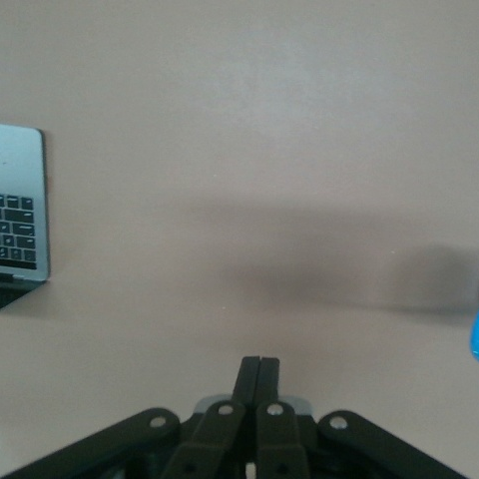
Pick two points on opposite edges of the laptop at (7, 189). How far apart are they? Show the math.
True size: about 22.9 cm
Edge pixels: (7, 126), (7, 304)
Apparent size = 304 - 126 = 178 px
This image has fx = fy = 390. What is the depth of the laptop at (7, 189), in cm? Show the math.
Depth = focal length * true size / apparent size = 390 * 22.9 / 178 = 50.2 cm
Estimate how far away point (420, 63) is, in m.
0.481
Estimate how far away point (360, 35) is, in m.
0.473
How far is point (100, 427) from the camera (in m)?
0.619
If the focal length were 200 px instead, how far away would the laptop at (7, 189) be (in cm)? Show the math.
Depth = focal length * true size / apparent size = 200 * 22.9 / 178 = 25.7 cm
